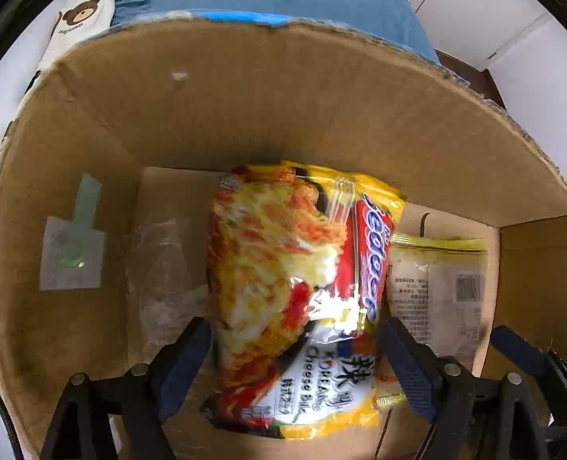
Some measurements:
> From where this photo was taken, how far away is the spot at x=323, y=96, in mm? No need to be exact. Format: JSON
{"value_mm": 73}
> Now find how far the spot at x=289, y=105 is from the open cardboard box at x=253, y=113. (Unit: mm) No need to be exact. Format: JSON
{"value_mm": 15}
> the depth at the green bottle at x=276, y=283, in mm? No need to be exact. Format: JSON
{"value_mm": null}
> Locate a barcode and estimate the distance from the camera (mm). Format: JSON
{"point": [468, 288], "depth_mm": 125}
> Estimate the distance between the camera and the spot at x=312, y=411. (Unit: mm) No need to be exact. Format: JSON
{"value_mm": 104}
